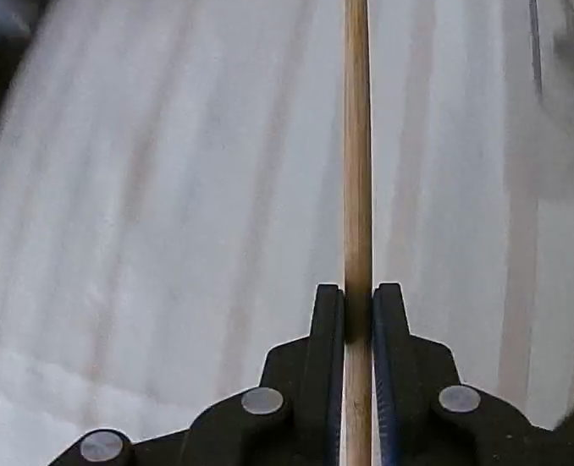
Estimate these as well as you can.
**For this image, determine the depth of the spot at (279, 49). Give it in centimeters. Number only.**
29.6

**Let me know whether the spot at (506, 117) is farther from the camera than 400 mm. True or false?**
False

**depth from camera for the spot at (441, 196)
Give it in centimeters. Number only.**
26.2

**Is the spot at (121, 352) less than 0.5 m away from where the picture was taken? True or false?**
True

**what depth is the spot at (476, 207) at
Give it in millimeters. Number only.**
258

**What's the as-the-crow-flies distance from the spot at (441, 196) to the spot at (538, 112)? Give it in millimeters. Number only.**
75

